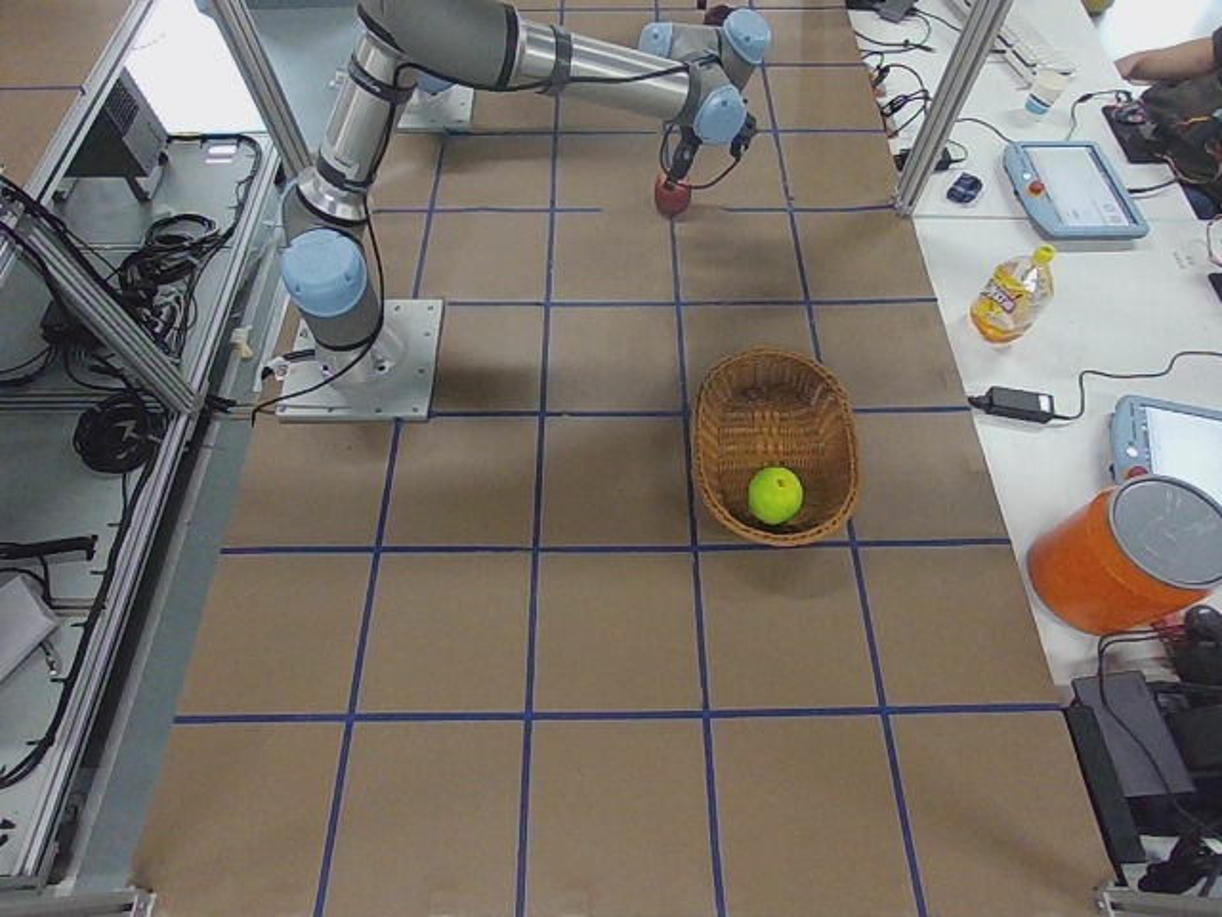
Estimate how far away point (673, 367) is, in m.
1.225
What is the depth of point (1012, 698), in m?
0.951
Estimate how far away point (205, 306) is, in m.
2.155
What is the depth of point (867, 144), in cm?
151.1
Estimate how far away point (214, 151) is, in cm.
254.3
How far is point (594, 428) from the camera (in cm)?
116.7
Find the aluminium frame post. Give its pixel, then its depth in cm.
(980, 37), 110.1 cm
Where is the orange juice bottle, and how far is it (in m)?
(1014, 298), 1.263 m
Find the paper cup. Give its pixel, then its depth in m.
(1047, 85), 1.623 m
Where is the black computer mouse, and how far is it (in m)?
(967, 188), 1.523 m
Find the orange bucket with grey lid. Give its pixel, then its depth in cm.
(1142, 551), 91.6 cm
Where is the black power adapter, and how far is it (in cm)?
(1014, 404), 125.6 cm
